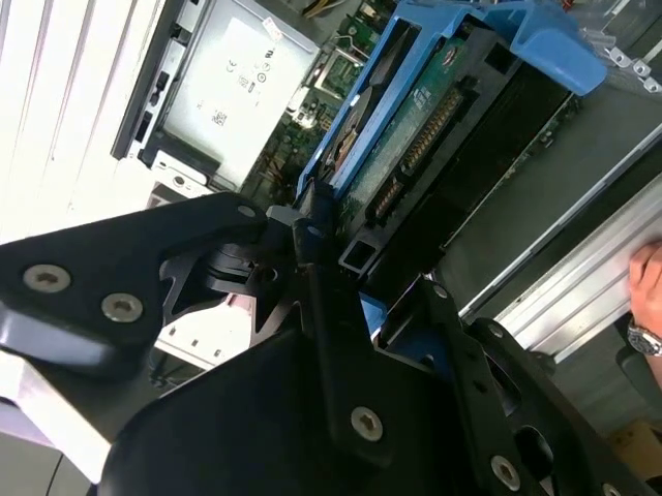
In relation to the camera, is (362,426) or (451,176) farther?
(451,176)

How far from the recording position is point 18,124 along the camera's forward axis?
0.50 meters

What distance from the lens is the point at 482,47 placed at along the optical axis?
0.346 ft

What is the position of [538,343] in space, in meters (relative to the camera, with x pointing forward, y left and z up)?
(0.625, -0.321, -0.152)

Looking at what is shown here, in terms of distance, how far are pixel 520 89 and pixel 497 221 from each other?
1.177ft

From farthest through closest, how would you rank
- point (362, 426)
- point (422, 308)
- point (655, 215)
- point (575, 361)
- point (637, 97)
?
point (575, 361) > point (655, 215) > point (637, 97) > point (422, 308) > point (362, 426)

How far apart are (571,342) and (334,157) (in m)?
0.60

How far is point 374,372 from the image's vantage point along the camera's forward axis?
7.8 cm

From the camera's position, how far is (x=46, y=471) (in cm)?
112.4

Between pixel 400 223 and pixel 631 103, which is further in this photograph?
pixel 631 103

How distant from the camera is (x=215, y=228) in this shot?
0.330ft

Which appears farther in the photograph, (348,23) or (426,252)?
(348,23)

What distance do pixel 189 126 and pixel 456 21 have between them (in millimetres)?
255

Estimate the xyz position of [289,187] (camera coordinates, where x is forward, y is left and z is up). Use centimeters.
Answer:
(40.2, 4.0, 5.6)

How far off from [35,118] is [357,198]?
52.5 cm

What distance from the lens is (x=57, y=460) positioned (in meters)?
1.15

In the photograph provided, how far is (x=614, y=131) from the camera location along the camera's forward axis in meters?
0.34

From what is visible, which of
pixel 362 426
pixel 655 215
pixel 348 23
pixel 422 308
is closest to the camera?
pixel 362 426

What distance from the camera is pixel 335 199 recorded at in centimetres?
15.9

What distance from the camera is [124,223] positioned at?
88 mm

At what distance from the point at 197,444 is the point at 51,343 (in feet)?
0.09

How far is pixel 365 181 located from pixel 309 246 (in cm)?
4.0

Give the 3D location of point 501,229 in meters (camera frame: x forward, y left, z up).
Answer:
(0.417, -0.175, 0.015)
